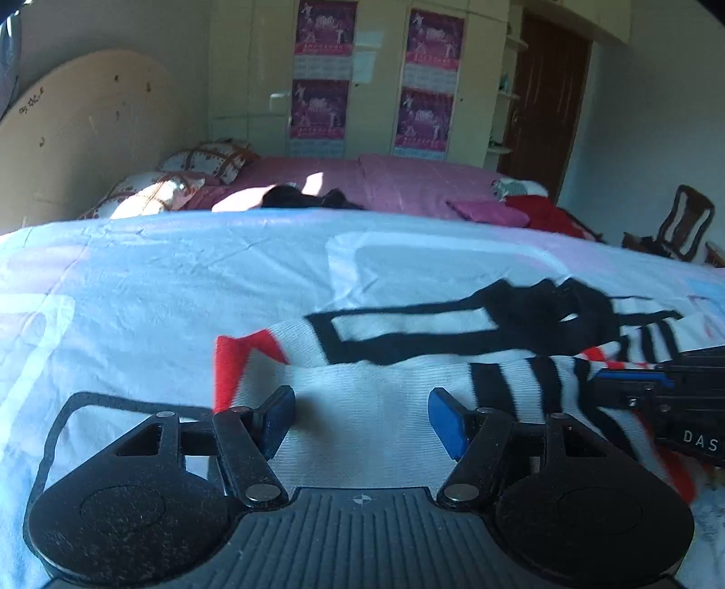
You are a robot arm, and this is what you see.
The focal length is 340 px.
[request] How far from the camera would you say the spot at (445, 138) is, in meters? Reply in plain English.
[reply] Roughly 2.21 m from the viewpoint.
[request] How far from the camera would you say the spot at (385, 264) is, in meters? Reply in plain English.
[reply] Roughly 0.28 m from the viewpoint.
[request] How far from the camera would you say the spot at (579, 280) is, in meters? Reply in plain English.
[reply] Roughly 0.30 m from the viewpoint.
[request] How far from the camera would you say the spot at (438, 105) is, in meters? Reply in plain English.
[reply] Roughly 2.05 m from the viewpoint.
[request] How far from the camera would you say the spot at (317, 123) is, in meters? Reply in plain English.
[reply] Roughly 2.07 m from the viewpoint.
[request] How far from the camera would you say the spot at (383, 78) is, in meters? Reply in plain English.
[reply] Roughly 1.90 m from the viewpoint.
[request] Using depth, how far is the spot at (445, 138) from the spot at (297, 194), in meters? Reply in plain English.
[reply] My estimate is 1.70 m.
[request] Distance between the spot at (383, 78) and the spot at (579, 280) please
[meters] Reply in plain English.
[reply] About 2.25 m, straight-line.
